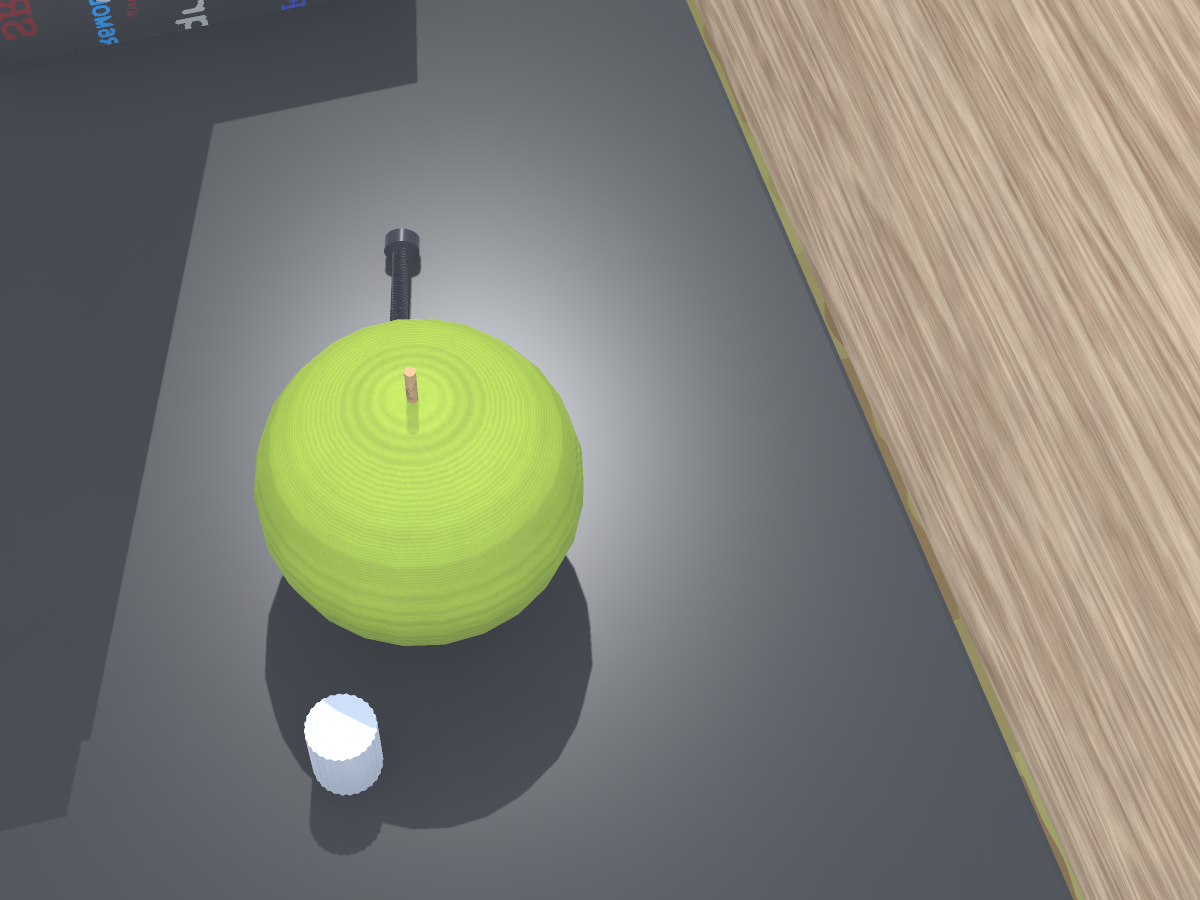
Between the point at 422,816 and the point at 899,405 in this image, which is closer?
the point at 422,816

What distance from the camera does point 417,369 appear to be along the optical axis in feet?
1.352

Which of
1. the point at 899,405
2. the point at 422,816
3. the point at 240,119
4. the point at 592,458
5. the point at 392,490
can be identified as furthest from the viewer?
the point at 899,405

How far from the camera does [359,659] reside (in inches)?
17.73

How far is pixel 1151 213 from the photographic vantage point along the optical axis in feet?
3.507

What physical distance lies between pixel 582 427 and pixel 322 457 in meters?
0.098

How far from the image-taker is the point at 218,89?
0.544 metres

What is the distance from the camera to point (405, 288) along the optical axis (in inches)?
19.72

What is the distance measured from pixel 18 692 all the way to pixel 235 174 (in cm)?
16.1

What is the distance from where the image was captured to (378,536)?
0.402m

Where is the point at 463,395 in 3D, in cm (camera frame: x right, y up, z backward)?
(-2.9, 1.2, -41.0)

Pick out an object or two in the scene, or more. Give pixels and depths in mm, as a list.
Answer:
- bolt (402, 257): 506 mm

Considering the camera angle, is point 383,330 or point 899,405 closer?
point 383,330

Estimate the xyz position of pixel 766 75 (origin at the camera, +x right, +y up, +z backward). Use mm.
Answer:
(149, 335, -1705)

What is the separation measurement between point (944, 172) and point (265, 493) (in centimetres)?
100.7

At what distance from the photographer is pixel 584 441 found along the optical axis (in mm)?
485

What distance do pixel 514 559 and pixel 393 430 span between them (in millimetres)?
38

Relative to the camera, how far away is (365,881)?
422mm
